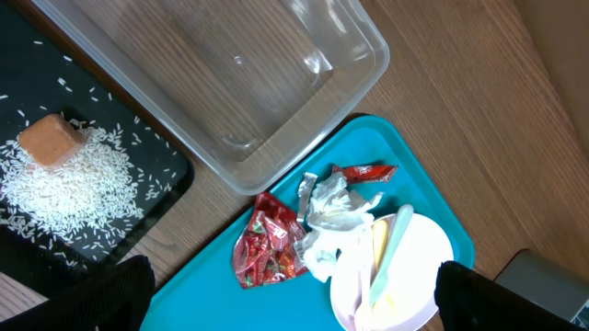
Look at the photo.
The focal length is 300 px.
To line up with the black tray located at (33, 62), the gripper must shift left.
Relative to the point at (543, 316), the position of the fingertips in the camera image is higher.
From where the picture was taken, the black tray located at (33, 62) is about 27.5 centimeters away.
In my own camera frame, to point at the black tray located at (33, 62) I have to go up.
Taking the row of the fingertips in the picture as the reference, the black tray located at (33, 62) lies above it.
